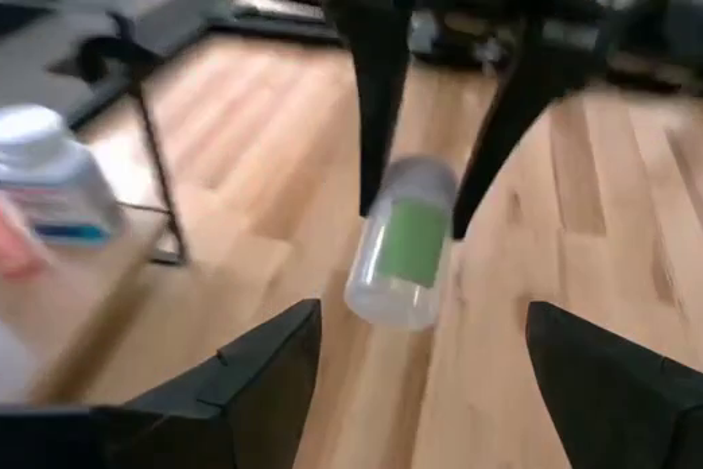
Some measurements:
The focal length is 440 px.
Query: Would moving the green label at (x=412, y=241) leftward in the camera view bring it horizontally closer to the bottle at (x=42, y=167)?
Result: yes
Query: Panning a tight window horizontally from the bottle at (x=42, y=167) toward the green label at (x=412, y=241): is that a pan to the left or right?
Result: right
Query: If you swept your eyes down from the top edge of the picture, which of the bottle at (x=42, y=167) or the green label at (x=412, y=241) would you come to first?
Result: the bottle
Query: Suppose a depth sensor's output is colored so far things are bright and near things are dark. Which of the bottle at (x=42, y=167) or the green label at (x=412, y=241) shows up brighter?
Result: the bottle
